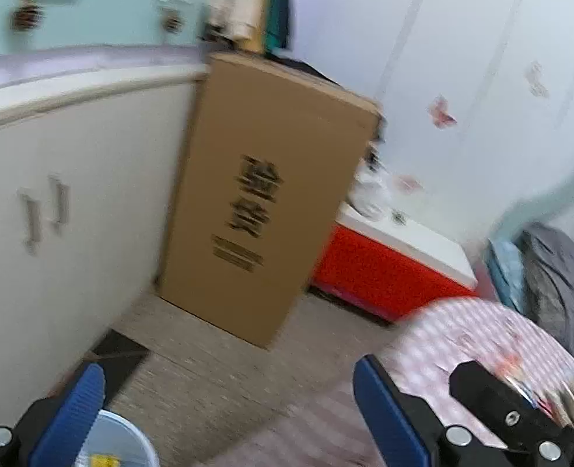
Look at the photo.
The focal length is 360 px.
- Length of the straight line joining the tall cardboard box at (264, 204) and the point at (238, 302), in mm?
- About 350 millimetres, straight-line.
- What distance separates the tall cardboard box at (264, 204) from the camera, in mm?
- The camera is 952 millimetres from the tall cardboard box at (264, 204).
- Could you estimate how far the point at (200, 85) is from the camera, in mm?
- The depth is 877 millimetres.
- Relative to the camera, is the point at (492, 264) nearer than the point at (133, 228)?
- no
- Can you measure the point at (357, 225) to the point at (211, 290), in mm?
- About 597 millimetres, straight-line.
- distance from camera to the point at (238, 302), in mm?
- Estimated at 1116 millimetres.
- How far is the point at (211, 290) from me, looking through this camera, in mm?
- 1120 millimetres or so.
